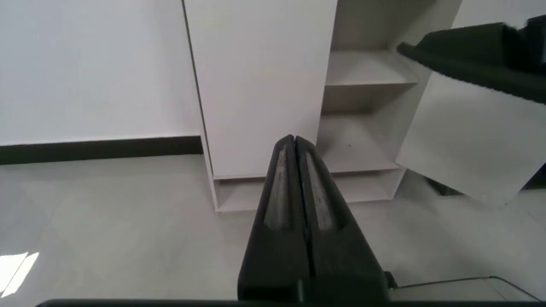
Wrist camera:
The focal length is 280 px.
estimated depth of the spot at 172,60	26.7 in
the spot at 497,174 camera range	21.4 in
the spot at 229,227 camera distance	26.2 in
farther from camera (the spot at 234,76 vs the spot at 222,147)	the spot at 222,147
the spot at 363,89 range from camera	30.1 in
